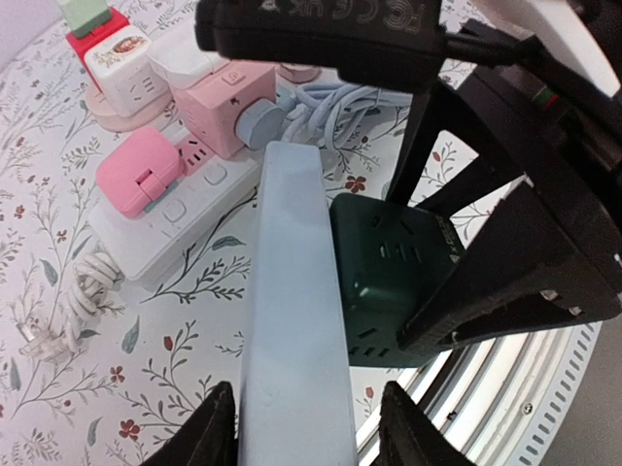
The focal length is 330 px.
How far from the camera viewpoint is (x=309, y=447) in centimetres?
6.7

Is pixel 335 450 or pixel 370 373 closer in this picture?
pixel 335 450

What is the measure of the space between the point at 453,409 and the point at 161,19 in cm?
55.0

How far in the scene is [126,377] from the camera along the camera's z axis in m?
0.216

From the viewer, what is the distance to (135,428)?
20.1 centimetres

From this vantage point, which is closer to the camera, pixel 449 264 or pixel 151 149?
pixel 449 264

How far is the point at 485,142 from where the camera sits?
125mm

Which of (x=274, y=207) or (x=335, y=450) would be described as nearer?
(x=335, y=450)

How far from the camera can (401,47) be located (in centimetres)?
5.4

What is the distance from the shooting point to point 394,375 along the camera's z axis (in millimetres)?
225

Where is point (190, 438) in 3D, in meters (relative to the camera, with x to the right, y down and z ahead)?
(-0.027, 0.048, 0.061)

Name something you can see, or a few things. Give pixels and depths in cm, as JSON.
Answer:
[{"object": "pale blue power strip", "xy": [292, 290], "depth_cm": 9.8}, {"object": "white power strip", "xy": [184, 218], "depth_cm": 23.0}, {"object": "flowered worktop", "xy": [39, 233], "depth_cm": 25.3}, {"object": "flat pink plug", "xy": [141, 173], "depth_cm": 22.5}, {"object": "white cube", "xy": [120, 72], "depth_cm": 21.9}, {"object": "dark green plug", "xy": [389, 282], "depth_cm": 10.3}]

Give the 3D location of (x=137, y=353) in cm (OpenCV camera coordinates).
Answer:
(-13.3, 9.8, 22.3)

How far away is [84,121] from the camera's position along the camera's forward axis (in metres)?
0.299

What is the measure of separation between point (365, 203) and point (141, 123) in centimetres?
26.5

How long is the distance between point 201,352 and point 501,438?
25.3 cm

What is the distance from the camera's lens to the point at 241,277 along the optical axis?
0.248m

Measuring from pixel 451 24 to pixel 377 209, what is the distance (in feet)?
1.345
